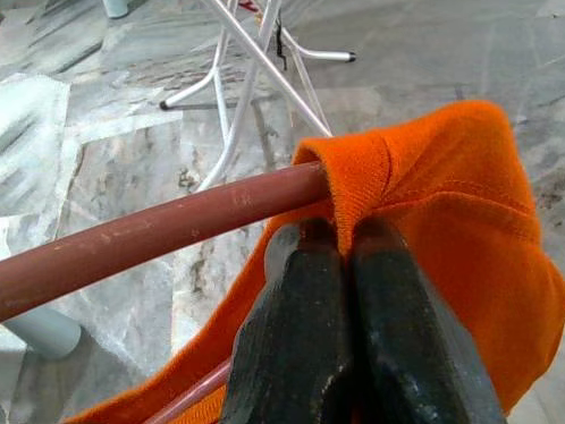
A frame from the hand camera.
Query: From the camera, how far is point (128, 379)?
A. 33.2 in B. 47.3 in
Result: A
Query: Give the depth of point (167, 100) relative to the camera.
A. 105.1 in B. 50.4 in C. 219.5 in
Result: B
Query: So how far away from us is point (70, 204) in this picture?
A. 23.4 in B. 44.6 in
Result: B
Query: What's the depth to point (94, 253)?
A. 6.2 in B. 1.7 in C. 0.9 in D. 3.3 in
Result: D
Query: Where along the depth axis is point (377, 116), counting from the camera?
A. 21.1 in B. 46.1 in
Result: B
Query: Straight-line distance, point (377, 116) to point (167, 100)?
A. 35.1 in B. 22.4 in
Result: B
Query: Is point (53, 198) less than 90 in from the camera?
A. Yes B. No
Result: A
